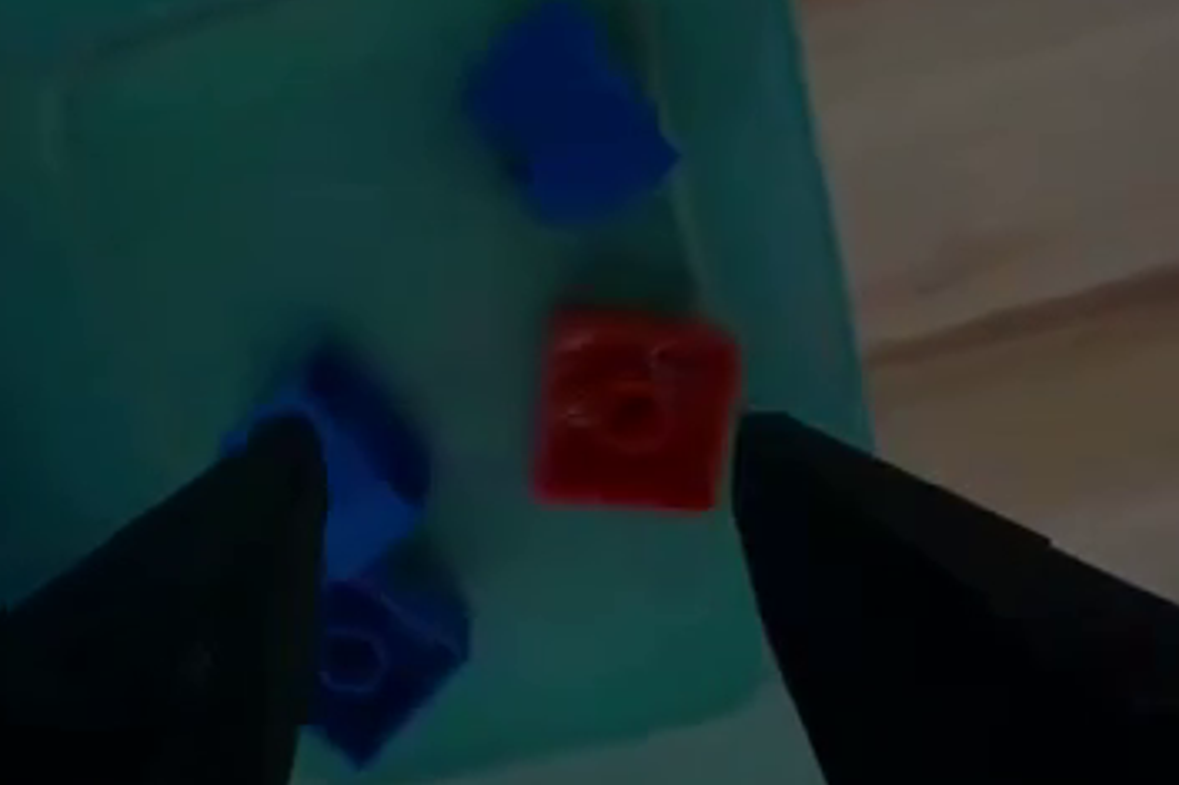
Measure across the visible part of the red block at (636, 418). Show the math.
Actual size: about 3.4 cm
Endpoints: (628, 507), (647, 314)
Apparent size = sqrt((647 - 628)^2 + (507 - 314)^2) = 194 px
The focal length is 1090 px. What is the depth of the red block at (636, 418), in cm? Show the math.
Depth = focal length * actual size / apparent size = 1090 * 3.4 / 194 = 19.1 cm
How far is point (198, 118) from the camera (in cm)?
20.3
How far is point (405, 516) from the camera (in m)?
0.194
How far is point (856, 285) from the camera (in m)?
0.209
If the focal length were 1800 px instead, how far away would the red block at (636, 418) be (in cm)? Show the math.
Depth = focal length * actual size / apparent size = 1800 * 3.4 / 194 = 31.5 cm
